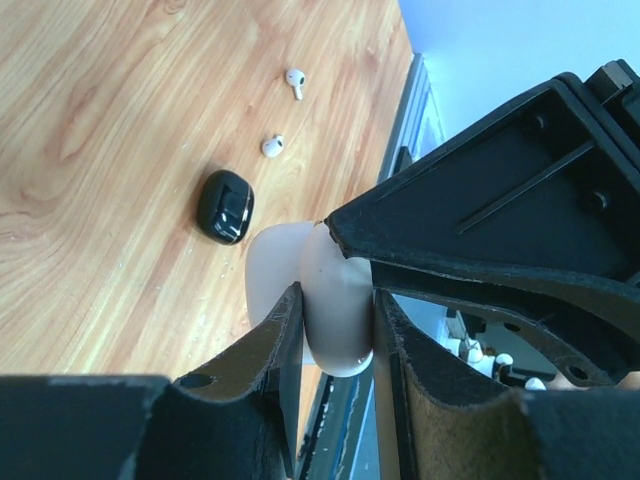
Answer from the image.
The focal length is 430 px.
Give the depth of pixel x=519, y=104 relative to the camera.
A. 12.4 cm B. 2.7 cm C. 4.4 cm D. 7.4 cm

A.

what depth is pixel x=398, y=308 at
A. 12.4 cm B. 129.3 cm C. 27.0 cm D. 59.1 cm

A.

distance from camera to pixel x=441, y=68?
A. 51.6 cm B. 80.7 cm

B.

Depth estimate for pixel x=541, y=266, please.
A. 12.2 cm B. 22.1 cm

A.

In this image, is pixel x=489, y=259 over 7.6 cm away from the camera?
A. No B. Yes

B.

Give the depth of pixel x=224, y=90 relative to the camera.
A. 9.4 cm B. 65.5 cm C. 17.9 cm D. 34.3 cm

D.

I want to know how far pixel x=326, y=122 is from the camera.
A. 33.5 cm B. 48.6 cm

B.

